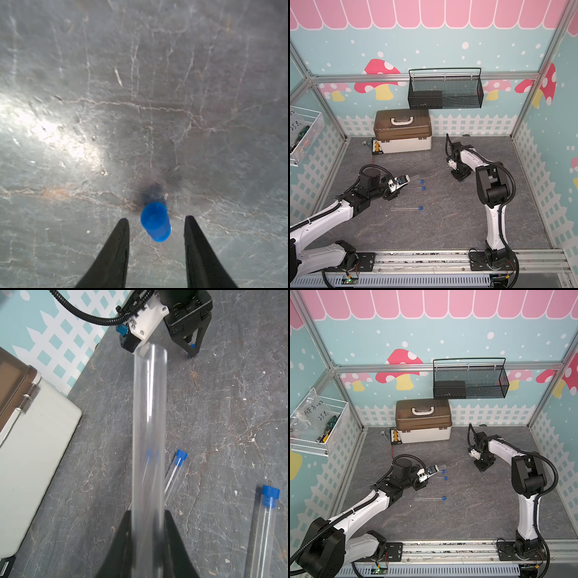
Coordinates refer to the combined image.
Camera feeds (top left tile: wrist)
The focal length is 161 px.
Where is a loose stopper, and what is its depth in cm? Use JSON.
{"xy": [155, 225], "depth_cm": 9.5}
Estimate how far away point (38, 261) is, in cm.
12.1
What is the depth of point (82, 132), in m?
0.080
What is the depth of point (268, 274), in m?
0.159
